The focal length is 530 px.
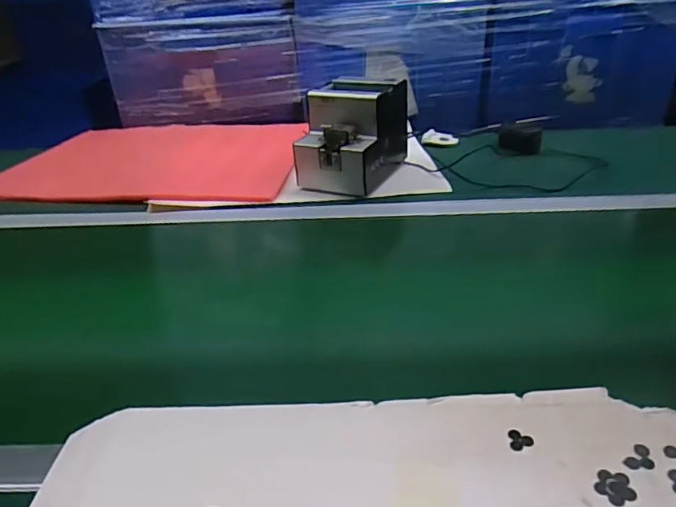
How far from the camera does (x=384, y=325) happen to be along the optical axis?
1234 mm

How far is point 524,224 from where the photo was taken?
114.1 cm

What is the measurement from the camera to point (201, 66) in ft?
3.726

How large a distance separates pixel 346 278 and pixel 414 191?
0.452 m

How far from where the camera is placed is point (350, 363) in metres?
1.244

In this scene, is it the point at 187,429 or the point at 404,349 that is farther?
the point at 404,349

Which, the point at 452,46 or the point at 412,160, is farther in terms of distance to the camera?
the point at 452,46

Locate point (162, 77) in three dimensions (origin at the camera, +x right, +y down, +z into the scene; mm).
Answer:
(-378, -379, 1135)

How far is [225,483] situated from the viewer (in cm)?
38.5

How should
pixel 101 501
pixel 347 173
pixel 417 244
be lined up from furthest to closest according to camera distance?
1. pixel 417 244
2. pixel 347 173
3. pixel 101 501

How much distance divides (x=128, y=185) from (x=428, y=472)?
98.0 cm

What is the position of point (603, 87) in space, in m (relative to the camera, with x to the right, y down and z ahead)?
(0.585, -0.364, 1.150)

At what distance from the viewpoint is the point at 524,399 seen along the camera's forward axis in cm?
43.5

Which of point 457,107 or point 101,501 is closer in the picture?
point 101,501

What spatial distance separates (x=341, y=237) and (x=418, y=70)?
1.344ft

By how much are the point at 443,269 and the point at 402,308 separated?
0.131m

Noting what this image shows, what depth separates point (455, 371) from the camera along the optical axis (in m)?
1.186

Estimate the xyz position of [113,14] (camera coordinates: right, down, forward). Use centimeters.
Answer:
(-46.9, -49.8, 110.2)

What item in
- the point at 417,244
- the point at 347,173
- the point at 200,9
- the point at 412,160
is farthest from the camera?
the point at 417,244

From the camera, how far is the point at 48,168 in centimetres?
108.9

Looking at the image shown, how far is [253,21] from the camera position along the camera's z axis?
109.1 centimetres

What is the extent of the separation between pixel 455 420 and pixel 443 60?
914 millimetres

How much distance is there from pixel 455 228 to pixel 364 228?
0.683 feet
